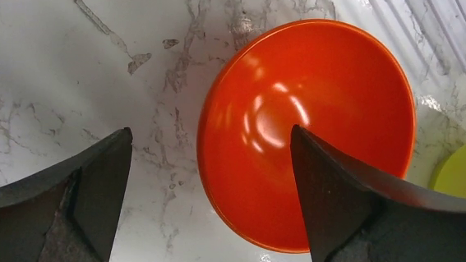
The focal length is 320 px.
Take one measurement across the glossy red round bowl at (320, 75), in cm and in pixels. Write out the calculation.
Physical size ≈ 11.0 cm
Edge pixels: (210, 200), (393, 57)
Size in pixels = √((393 - 210)² + (200 - 57)²) = 232 px
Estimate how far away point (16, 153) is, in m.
0.174
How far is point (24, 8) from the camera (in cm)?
16.6
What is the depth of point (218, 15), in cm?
18.9
